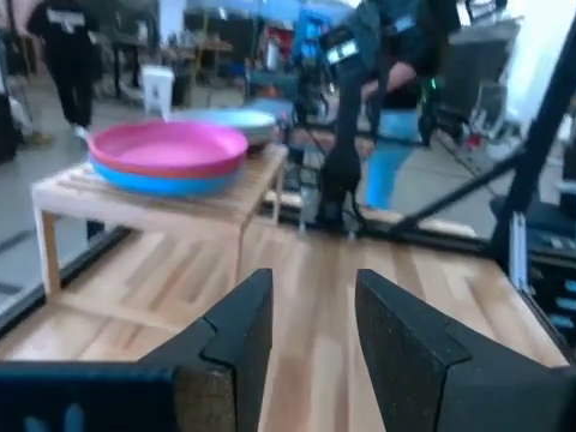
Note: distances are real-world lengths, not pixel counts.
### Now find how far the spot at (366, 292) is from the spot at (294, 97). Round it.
175cm

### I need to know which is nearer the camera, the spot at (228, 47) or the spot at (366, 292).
the spot at (366, 292)

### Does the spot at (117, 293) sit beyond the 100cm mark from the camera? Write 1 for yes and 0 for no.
0

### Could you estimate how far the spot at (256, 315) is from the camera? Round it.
7cm

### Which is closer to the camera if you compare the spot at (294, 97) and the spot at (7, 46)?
the spot at (294, 97)

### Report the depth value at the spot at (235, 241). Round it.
44cm

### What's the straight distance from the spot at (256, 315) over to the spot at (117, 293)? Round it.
55cm

